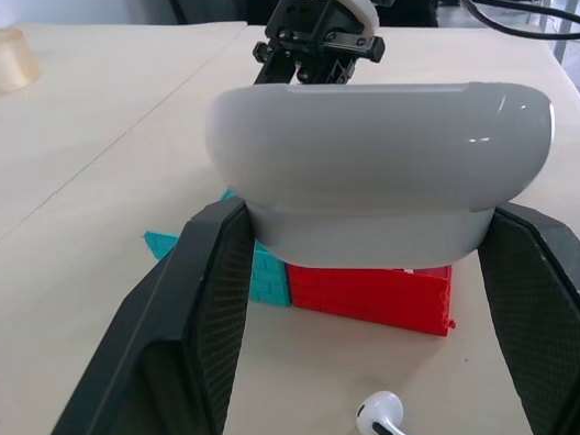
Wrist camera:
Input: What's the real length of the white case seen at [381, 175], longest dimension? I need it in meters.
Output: approx. 0.056 m
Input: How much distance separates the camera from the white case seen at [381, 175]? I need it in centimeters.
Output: approx. 7.3 cm
